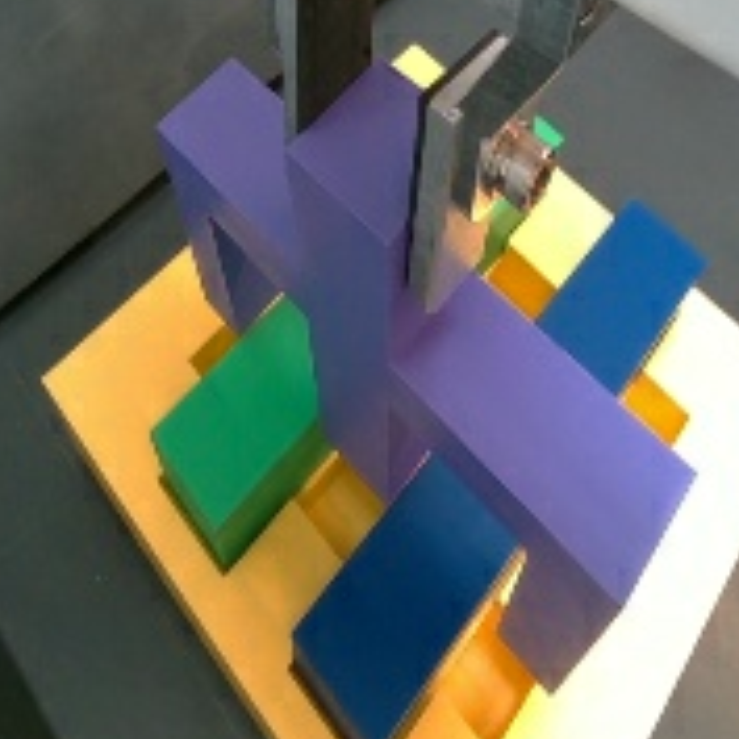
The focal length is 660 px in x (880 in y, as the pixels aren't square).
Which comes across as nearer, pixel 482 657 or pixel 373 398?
pixel 373 398

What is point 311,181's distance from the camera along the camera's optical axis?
0.472ft

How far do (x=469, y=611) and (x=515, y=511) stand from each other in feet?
0.21

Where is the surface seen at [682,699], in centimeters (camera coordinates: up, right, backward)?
(-10.4, 13.1, -28.2)

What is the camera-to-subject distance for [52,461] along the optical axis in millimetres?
301

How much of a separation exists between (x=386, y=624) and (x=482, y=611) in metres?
0.04

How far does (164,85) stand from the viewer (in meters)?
0.36

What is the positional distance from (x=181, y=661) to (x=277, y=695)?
0.233 feet

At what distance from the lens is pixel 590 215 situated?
1.031 ft

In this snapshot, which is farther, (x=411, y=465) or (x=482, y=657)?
(x=482, y=657)

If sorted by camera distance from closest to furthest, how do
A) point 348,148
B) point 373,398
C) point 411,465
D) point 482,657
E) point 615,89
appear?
point 348,148 < point 373,398 < point 411,465 < point 482,657 < point 615,89

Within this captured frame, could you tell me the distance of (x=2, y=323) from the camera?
32.8 cm

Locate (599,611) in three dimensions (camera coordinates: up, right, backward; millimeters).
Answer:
(-40, 51, -148)

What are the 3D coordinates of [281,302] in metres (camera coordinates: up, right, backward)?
(0.019, -0.034, -0.248)

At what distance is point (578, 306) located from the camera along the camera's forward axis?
0.26 m

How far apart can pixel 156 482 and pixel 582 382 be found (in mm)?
160

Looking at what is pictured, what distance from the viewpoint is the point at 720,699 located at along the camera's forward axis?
28.4 cm

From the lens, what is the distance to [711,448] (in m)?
0.27

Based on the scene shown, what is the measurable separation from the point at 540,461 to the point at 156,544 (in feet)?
0.48

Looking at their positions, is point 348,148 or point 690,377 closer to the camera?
point 348,148

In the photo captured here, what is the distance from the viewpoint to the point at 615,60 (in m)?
0.45

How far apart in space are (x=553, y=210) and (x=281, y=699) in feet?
0.67

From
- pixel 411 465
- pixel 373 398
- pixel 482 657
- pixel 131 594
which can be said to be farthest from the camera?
pixel 131 594
